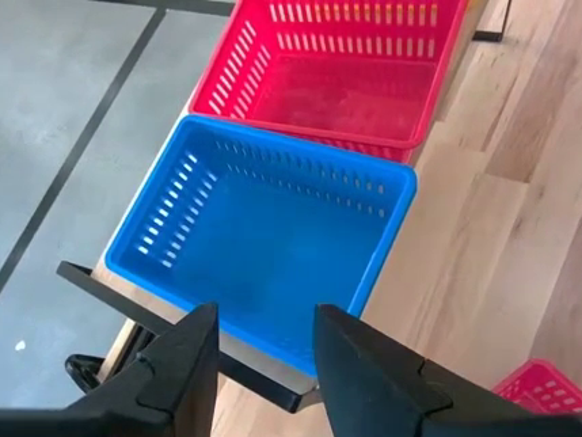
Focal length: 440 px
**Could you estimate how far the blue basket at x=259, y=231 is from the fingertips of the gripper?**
The gap is 0.208 m.

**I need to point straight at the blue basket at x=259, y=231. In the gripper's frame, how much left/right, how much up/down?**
Go 0.008 m right and 0.041 m down.

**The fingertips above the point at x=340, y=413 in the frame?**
Yes.

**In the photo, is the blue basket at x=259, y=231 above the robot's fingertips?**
Yes.

